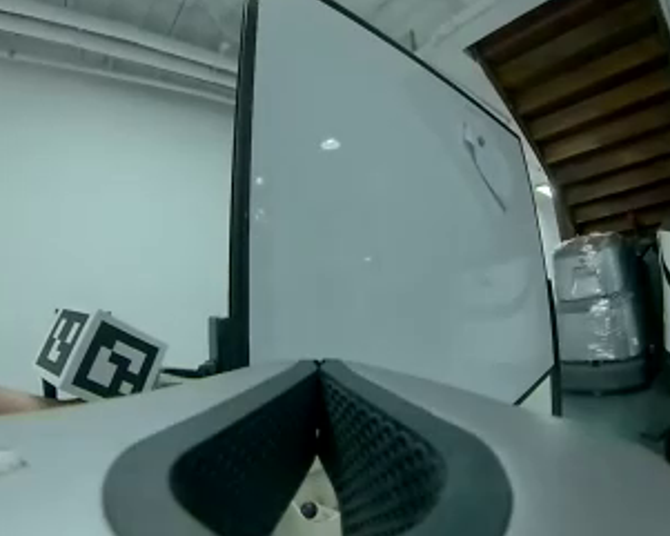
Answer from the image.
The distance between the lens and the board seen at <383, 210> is 0.574 m.
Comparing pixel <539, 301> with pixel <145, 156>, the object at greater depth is pixel <145, 156>.
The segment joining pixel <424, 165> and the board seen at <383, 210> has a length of 0.196 m.
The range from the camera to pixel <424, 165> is 0.688 m.
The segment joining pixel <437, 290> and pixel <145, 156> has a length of 2.022 m.
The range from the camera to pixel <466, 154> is 0.856 m.
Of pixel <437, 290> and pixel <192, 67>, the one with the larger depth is pixel <192, 67>.
